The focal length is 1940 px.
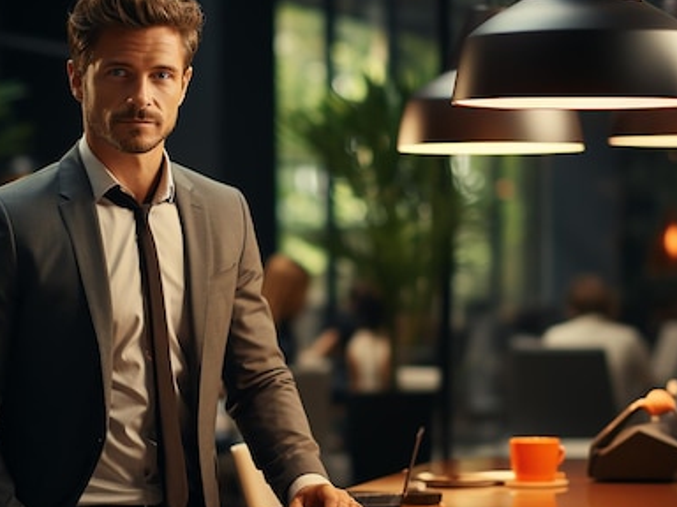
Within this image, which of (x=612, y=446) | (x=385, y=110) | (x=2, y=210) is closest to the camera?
(x=2, y=210)

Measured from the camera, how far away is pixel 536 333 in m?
12.2

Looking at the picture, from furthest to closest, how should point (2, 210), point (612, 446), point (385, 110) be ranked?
point (385, 110) > point (612, 446) > point (2, 210)

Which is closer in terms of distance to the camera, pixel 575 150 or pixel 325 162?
pixel 575 150

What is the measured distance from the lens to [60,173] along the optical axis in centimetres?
341

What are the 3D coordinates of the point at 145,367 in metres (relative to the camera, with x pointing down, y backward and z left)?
(0.19, -3.32, 0.33)

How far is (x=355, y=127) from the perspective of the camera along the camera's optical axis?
9.73 meters

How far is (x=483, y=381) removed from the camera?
482 inches

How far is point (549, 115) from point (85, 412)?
160cm

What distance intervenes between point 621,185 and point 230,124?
2.42 metres

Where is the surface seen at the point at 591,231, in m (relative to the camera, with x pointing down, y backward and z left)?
(-0.13, -11.77, -1.53)

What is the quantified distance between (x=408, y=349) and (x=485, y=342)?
1696mm

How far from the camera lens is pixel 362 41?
43.7ft

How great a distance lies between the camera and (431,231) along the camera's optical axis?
9658 mm

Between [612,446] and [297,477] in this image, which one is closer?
[297,477]

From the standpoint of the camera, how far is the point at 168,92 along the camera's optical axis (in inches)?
132

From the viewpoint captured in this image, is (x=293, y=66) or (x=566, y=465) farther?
(x=293, y=66)

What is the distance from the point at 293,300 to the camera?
30.6 ft

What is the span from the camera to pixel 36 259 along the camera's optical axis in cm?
327

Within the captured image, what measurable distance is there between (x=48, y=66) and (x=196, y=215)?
28.1ft

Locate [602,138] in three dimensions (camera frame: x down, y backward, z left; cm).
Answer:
(-69, -1157, -157)

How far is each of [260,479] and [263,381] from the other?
0.55 m

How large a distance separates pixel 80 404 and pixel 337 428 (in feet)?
30.7
